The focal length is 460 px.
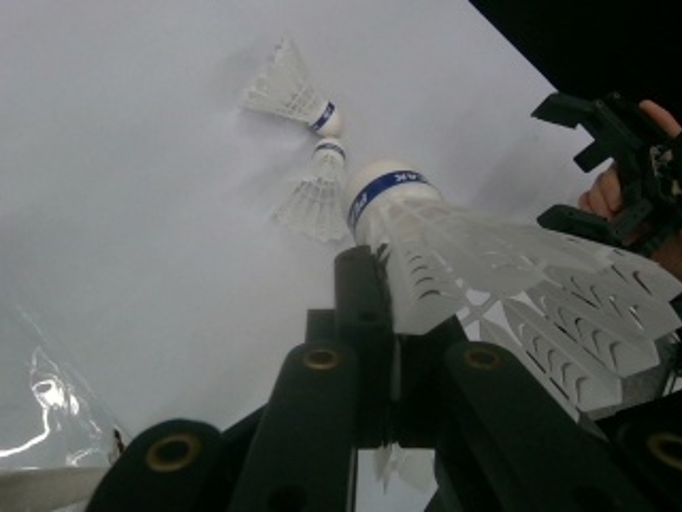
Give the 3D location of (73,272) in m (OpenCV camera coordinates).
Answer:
(-0.168, 0.010, 0.285)

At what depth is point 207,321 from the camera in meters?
0.305

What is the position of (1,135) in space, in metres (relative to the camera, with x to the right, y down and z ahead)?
(-0.222, -0.079, 0.294)

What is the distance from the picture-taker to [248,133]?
1.187ft

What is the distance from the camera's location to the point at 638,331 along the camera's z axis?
0.096 metres

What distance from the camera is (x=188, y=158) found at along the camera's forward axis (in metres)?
0.337

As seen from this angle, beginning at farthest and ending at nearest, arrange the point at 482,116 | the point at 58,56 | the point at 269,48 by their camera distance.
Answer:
the point at 482,116
the point at 269,48
the point at 58,56

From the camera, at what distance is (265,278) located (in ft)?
1.079

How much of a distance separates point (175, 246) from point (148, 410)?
10.7 centimetres

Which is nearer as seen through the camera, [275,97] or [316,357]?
[316,357]

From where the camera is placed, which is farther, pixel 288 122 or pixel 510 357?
pixel 288 122

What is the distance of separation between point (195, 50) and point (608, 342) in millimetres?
369

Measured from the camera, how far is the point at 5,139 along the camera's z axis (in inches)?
11.58

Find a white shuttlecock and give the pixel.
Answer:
(484,267)

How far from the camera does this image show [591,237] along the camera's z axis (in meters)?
0.311

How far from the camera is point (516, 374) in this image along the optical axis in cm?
6.8

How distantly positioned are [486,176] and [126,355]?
1.119 feet

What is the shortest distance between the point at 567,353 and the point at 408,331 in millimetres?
46
